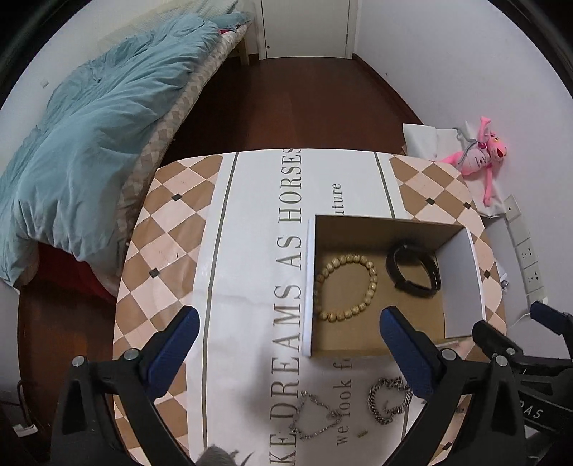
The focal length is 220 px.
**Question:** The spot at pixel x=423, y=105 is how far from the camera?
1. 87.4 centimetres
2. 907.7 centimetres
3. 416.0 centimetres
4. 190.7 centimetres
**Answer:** 1

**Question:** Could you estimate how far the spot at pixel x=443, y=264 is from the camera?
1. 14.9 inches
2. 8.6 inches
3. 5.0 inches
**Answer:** 2

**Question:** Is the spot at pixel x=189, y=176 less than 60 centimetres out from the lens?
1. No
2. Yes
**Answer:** 2

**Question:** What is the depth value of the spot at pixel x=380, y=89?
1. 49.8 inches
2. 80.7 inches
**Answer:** 1

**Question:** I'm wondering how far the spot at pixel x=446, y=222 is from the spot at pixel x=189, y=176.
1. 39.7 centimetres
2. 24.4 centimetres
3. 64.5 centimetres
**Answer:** 1

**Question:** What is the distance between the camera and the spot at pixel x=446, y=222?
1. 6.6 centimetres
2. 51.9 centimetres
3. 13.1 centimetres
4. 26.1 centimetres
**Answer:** 4

